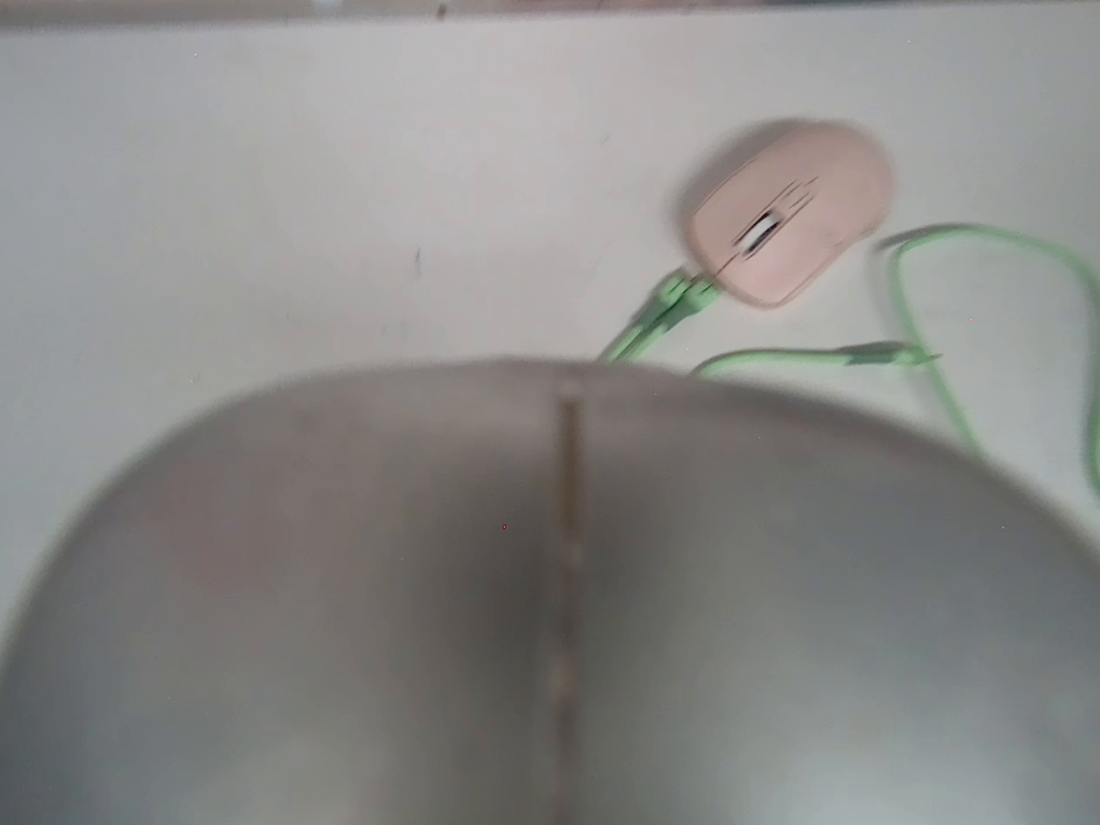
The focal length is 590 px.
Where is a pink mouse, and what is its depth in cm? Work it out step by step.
Location: (806, 200)
Endpoints: (711, 277), (876, 142)
Span in pixels = √((876 − 711)² + (277 − 142)²) = 213 px
Actual span ≈ 9.4 cm
Distance from the camera = focal length × actual span / span in pixels = 590 × 9.4 / 213 = 26.0 cm
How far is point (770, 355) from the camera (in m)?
0.263
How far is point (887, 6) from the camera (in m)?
0.352
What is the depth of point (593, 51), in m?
0.322
